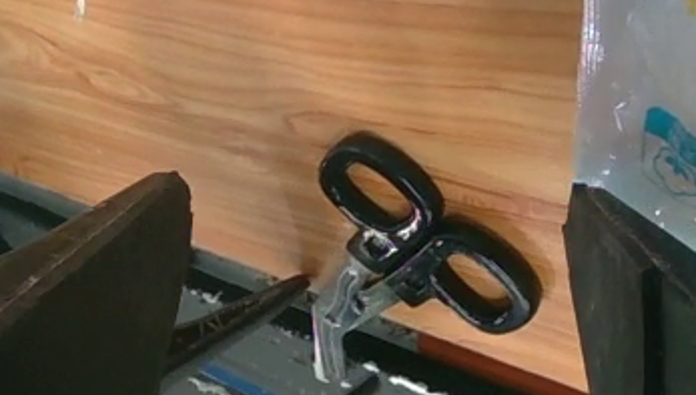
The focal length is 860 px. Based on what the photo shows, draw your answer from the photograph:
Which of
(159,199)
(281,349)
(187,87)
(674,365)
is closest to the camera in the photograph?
(674,365)

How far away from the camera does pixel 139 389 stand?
0.129 meters

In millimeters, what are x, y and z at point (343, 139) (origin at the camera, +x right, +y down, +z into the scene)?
(-1, -14, 207)

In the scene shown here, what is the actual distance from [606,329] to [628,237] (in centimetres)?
1.5

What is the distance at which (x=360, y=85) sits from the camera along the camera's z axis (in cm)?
19.0

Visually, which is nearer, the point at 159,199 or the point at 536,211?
the point at 159,199

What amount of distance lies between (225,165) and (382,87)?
8.6 centimetres

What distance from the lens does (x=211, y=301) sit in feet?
1.145

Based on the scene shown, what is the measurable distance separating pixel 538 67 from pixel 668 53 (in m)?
0.037

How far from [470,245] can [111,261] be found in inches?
4.11

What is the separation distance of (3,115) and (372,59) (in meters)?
0.221

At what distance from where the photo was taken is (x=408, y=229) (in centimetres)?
21.2

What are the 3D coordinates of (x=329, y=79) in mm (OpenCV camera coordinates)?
(-4, -27, 196)

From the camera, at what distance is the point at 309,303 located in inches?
12.20

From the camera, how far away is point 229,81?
223 mm

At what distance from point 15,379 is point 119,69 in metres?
0.180

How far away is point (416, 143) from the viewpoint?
0.192 metres

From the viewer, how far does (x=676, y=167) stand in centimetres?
13.4

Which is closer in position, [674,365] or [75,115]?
[674,365]

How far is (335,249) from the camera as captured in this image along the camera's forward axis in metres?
0.253

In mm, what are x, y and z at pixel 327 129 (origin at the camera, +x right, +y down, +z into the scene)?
(-4, -17, 210)

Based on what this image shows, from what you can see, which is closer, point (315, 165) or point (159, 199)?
point (159, 199)

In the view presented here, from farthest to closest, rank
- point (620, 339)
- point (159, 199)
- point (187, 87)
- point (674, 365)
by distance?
point (187, 87) > point (159, 199) > point (620, 339) > point (674, 365)
